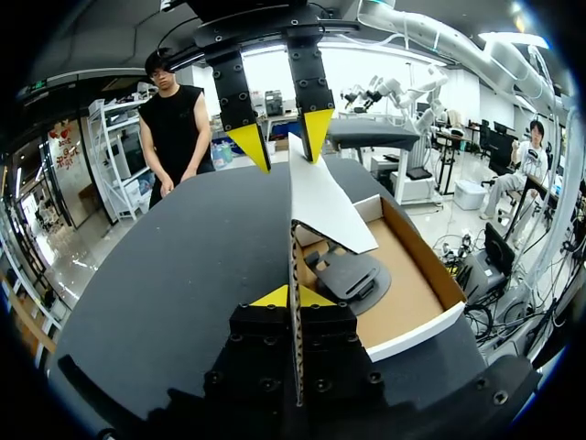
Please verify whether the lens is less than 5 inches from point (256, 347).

yes

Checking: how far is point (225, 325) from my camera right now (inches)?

7.3 inches

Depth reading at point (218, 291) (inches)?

9.0 inches

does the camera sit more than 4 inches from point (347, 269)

yes

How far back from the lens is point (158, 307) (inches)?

7.9 inches

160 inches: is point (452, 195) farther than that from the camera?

no

